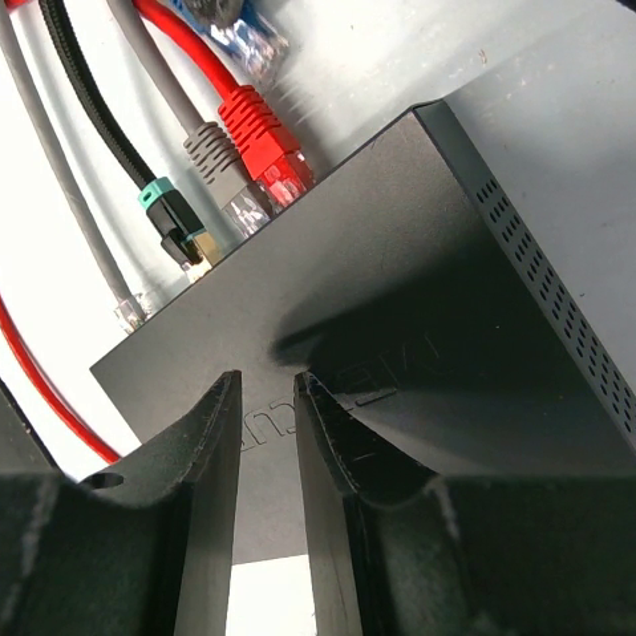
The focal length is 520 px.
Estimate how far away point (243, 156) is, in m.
0.143
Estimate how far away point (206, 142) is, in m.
0.147
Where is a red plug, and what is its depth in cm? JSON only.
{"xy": [268, 146], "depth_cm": 13.8}
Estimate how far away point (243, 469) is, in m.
0.184
